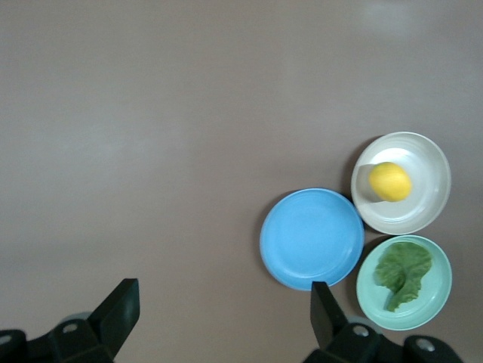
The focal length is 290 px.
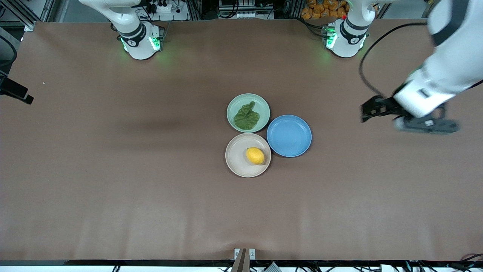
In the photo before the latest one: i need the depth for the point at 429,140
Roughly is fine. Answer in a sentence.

The z-distance from the camera to the point at 429,140 is 54 centimeters.

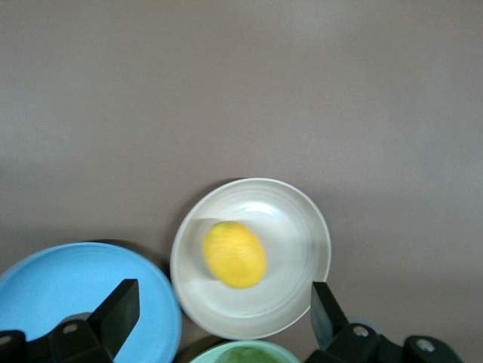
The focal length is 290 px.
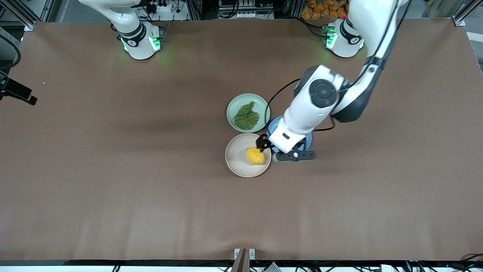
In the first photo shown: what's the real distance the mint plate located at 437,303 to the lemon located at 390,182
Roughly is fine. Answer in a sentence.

The mint plate located at 437,303 and the lemon located at 390,182 are 29 centimeters apart.

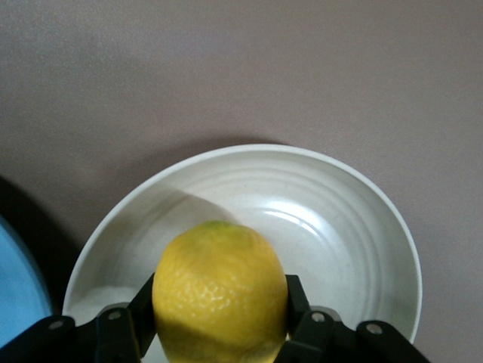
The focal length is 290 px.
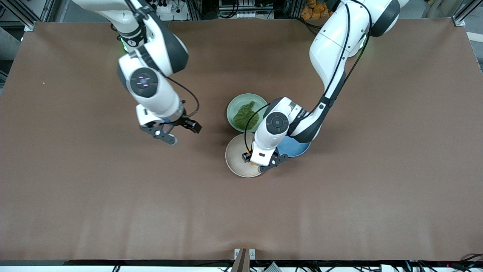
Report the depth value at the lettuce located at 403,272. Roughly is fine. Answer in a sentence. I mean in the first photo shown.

Seen from the camera, the lettuce located at 403,272 lies at a depth of 57 centimeters.

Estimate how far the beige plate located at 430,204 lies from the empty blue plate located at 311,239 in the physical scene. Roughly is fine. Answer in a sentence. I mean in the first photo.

The distance from the empty blue plate located at 311,239 to the beige plate located at 430,204 is 24 centimeters.

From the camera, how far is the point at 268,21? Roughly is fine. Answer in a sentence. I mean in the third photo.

The point at 268,21 appears at a camera distance of 37 centimeters.

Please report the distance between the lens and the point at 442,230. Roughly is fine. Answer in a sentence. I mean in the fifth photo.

In camera coordinates, the point at 442,230 has a depth of 18 centimeters.

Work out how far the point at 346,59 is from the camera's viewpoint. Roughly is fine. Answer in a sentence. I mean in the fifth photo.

In camera coordinates, the point at 346,59 has a depth of 16 centimeters.

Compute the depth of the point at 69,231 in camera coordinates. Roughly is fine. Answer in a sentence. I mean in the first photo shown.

The point at 69,231 sits 54 centimeters from the camera.

